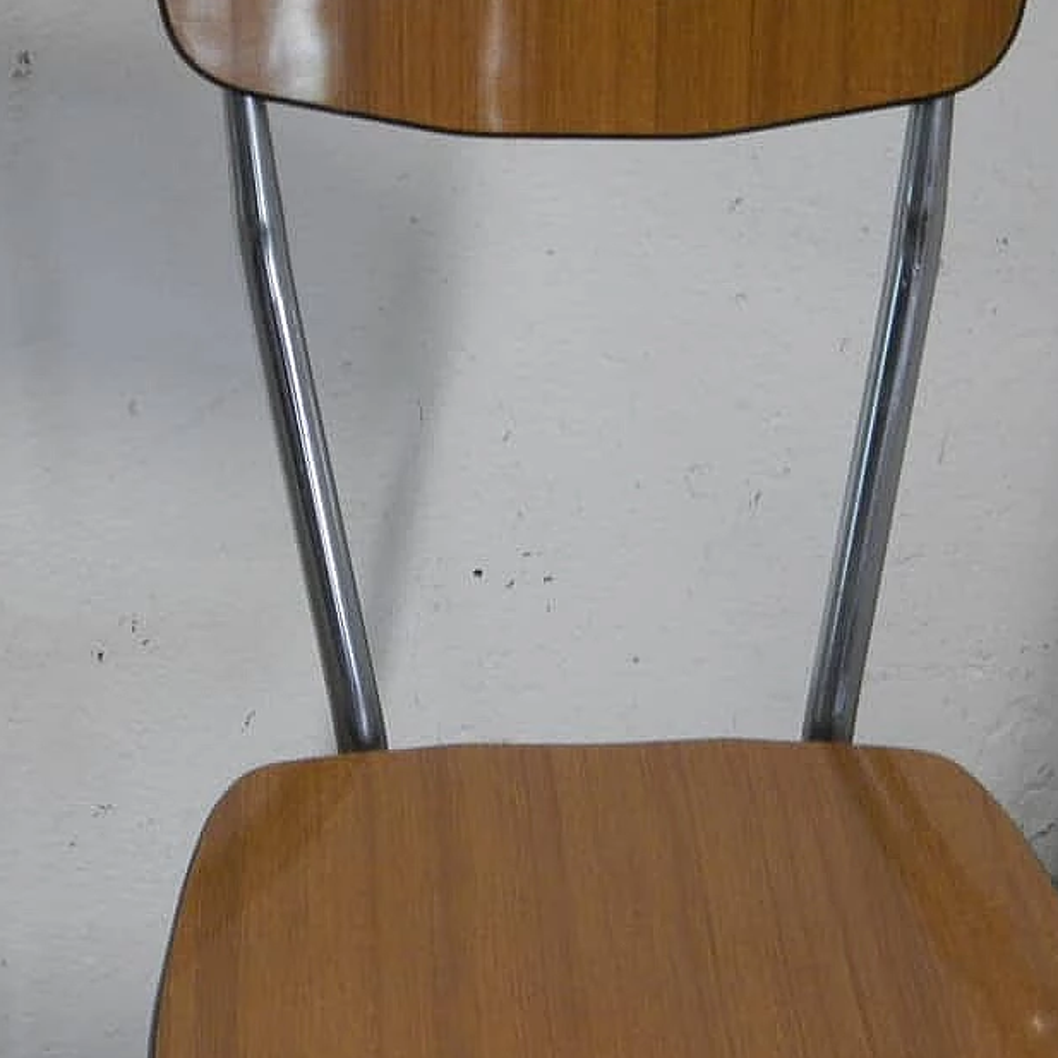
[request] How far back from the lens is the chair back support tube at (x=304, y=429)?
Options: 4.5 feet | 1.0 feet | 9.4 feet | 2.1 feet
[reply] 4.5 feet
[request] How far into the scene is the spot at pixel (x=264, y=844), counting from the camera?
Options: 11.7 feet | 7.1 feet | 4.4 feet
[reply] 4.4 feet
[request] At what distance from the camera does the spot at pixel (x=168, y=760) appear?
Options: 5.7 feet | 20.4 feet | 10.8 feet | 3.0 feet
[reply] 5.7 feet
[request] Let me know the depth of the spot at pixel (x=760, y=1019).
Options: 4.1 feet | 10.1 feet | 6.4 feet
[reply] 4.1 feet
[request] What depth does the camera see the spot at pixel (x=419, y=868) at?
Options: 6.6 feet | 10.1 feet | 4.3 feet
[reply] 4.3 feet
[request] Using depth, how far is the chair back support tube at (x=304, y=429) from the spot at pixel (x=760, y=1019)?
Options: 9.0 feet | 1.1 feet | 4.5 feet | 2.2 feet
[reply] 1.1 feet
